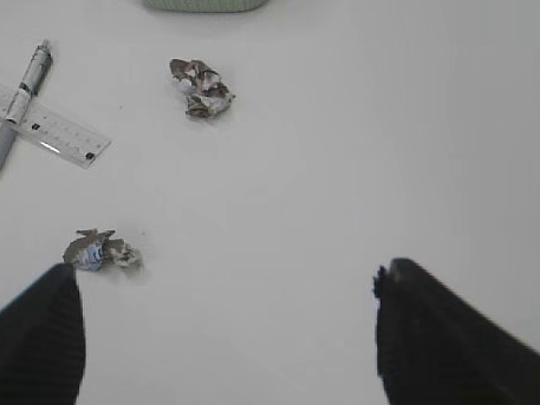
Input: What is the distance between the camera and point <454, 376>? Give it in inches. Round it.
Output: 3in.
Input: hey which is further back, point <180, 305> or point <199, 82>
Output: Probably point <199, 82>.
Input: please estimate depth for point <193, 145>
Give it in inches. Round it.
Output: 17in from the camera.
